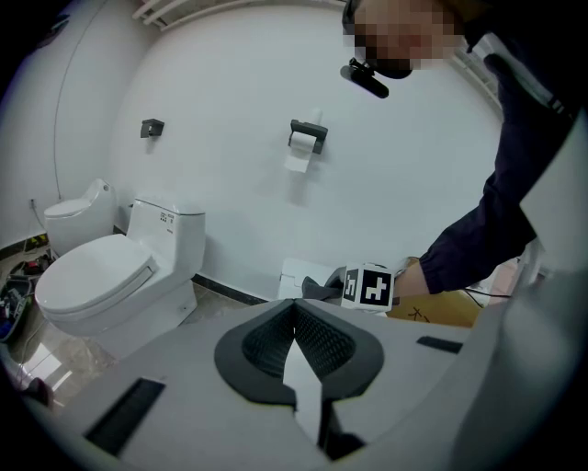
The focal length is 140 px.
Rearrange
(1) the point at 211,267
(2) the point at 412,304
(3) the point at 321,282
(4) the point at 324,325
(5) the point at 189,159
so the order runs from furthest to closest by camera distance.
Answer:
(1) the point at 211,267, (5) the point at 189,159, (2) the point at 412,304, (3) the point at 321,282, (4) the point at 324,325

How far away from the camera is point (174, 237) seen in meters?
0.436

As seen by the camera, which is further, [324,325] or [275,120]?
[275,120]

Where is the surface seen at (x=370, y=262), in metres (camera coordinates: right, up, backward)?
(0.447, -0.167, -0.738)

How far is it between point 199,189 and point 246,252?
0.466 meters

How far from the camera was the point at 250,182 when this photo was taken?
678 millimetres

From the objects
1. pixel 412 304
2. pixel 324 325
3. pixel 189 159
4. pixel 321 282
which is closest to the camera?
pixel 324 325

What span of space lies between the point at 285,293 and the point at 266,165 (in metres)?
0.594

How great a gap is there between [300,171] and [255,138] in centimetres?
30.7

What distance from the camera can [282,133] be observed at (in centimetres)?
60.3

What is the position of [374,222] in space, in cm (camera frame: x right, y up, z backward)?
(43.1, 6.3, -68.1)

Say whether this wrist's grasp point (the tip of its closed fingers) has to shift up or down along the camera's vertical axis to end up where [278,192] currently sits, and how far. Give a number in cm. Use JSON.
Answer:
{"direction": "up", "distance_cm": 26.2}

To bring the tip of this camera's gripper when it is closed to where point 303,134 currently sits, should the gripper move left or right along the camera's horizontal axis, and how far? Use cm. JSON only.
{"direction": "right", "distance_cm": 3.4}

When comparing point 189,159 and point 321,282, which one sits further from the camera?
point 189,159

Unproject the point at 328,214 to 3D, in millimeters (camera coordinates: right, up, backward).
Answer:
(177, 98, -691)

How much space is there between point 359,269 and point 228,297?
0.957 m

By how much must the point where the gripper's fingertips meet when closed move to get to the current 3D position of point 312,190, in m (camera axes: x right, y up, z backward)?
(0.087, 0.267, -0.558)

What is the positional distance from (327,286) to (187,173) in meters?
0.952

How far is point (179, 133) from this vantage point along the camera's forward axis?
61.9 centimetres

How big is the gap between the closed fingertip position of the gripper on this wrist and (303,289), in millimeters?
232

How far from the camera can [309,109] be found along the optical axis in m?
0.511

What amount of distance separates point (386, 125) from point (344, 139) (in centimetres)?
26.1

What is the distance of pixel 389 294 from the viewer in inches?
6.96

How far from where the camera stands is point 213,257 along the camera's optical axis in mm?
808

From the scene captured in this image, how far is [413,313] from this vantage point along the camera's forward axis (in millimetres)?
537

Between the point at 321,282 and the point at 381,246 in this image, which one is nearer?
the point at 321,282

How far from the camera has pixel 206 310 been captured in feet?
2.313
